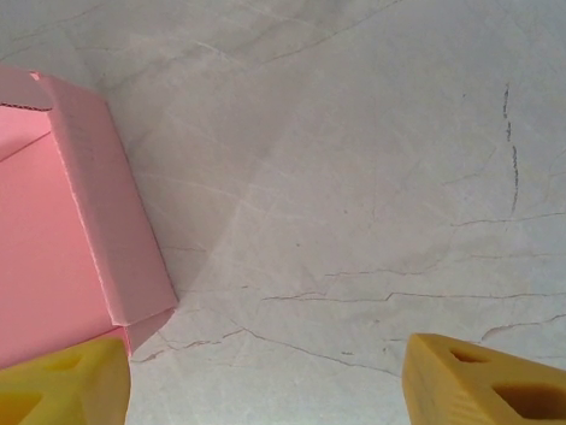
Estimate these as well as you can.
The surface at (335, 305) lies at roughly 7.4 inches from the camera.
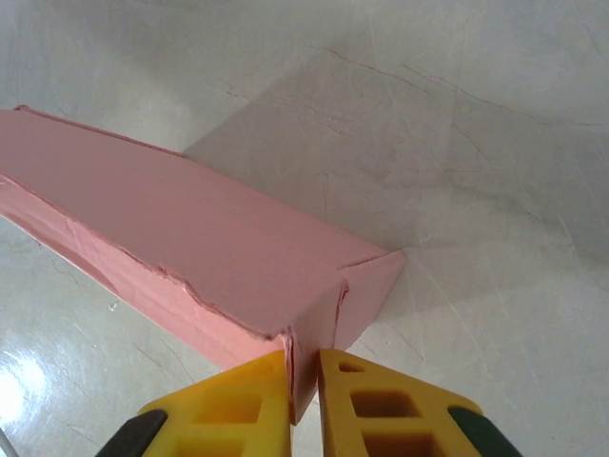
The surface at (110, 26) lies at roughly 10.5 inches from the camera.
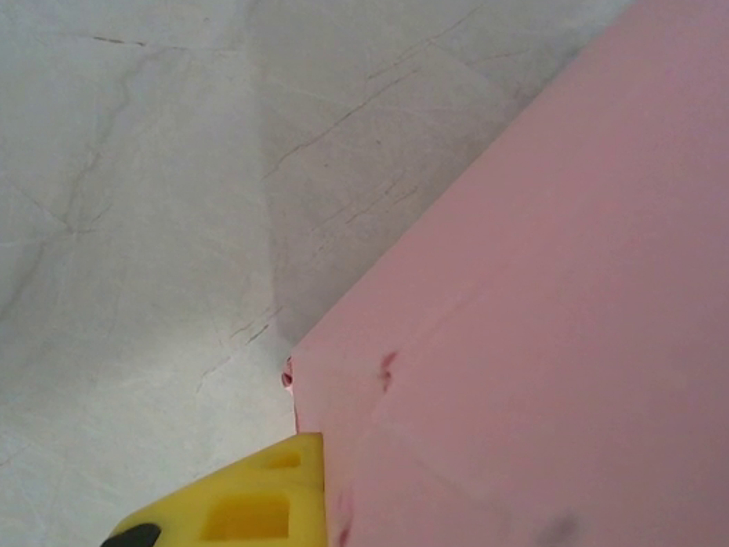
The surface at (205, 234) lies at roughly 7.2 inches from the camera.
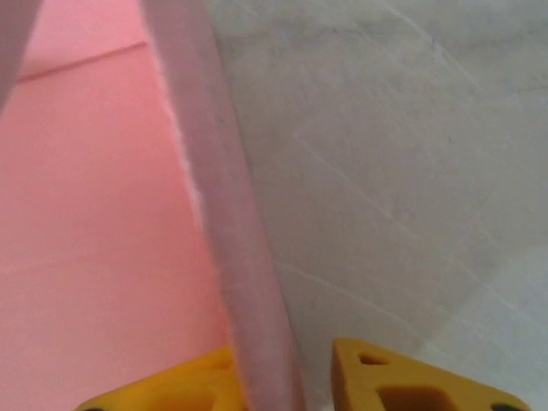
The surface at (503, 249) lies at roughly 3.7 inches from the camera.
